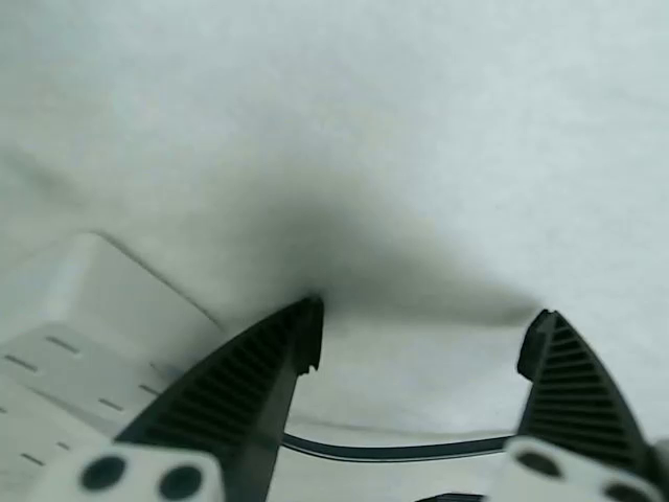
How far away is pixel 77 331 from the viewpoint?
10.5 cm

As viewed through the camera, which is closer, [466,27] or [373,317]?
[466,27]

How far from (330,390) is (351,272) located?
0.066 m

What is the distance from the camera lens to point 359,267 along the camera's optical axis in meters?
0.123

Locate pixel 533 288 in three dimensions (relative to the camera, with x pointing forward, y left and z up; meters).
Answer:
(0.130, -0.056, -0.012)

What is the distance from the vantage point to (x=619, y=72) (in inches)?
3.31

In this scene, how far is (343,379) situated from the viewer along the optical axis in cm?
17.0

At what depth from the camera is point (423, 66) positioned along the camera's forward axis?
0.084 metres

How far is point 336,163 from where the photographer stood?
0.099 meters

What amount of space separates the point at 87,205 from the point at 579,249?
0.120 m

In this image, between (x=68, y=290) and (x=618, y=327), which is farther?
(x=618, y=327)

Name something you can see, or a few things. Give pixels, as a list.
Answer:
- black cord (397, 453)

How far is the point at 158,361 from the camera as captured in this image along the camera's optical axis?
0.120 meters

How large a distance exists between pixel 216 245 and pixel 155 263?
1.9cm

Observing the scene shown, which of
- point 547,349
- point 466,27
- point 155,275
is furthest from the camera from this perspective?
point 155,275

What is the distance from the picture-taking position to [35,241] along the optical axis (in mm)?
120

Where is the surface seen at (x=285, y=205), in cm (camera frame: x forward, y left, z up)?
(11.0, 1.0, 0.9)

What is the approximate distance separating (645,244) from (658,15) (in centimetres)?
5.8
